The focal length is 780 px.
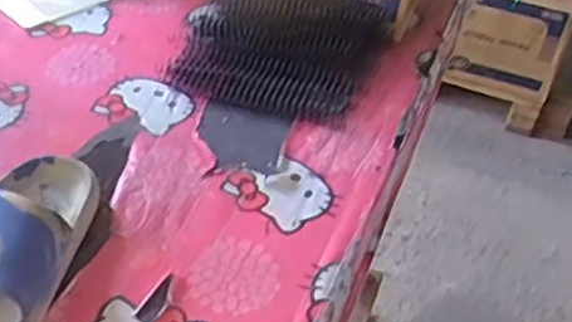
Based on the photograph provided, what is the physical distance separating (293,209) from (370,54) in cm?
21.9

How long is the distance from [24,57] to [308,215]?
0.32 m

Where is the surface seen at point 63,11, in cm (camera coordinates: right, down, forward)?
(-23.4, -15.7, 80.0)

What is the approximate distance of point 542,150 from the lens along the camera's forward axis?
2033mm

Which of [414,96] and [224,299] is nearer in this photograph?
[224,299]

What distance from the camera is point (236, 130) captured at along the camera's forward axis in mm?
651

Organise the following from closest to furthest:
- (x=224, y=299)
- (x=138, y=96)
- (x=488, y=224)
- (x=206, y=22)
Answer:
(x=224, y=299) < (x=138, y=96) < (x=206, y=22) < (x=488, y=224)

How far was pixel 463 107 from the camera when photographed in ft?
6.96

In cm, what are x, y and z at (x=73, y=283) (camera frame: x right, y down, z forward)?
(-14.1, 8.1, 51.0)

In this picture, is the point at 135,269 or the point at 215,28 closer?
the point at 135,269

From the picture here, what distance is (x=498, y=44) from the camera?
202.0cm

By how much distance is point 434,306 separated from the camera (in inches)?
66.32

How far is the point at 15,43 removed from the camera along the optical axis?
0.72 m

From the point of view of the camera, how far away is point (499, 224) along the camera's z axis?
1859 mm

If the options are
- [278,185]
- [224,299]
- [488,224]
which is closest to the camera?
[224,299]

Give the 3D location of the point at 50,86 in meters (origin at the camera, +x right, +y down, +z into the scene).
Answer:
(-0.210, -0.067, 0.680)

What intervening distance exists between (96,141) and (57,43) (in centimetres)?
15.8

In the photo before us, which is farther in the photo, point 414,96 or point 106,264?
point 414,96

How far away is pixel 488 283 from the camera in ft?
5.80

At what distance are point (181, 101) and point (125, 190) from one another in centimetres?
12.6

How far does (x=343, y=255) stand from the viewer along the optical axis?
0.56 m

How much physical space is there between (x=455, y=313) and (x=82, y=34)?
1.18 metres

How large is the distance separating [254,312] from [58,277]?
0.13 metres
